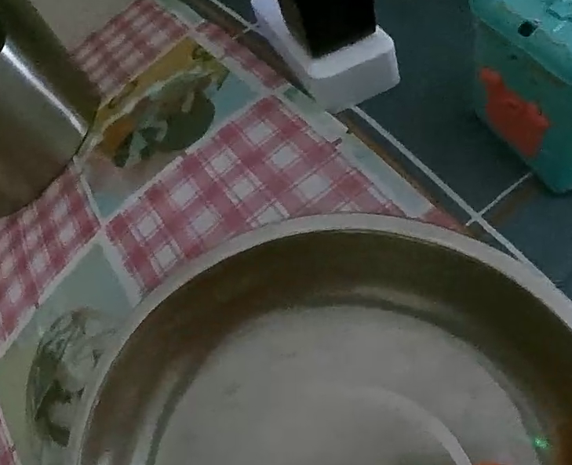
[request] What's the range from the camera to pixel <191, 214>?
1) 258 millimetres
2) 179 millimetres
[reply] 1)
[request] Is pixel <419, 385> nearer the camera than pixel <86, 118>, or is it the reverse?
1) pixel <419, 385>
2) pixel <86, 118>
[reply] 1)
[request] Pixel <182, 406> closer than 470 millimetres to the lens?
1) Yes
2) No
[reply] 1)
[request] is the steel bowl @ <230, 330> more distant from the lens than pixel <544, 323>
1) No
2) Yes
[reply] 2)
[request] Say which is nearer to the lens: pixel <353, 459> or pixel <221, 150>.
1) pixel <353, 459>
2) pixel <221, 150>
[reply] 1)
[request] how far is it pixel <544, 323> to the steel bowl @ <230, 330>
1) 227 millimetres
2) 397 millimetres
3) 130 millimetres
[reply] 3)
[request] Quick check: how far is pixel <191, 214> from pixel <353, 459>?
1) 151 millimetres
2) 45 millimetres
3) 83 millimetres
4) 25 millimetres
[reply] 1)
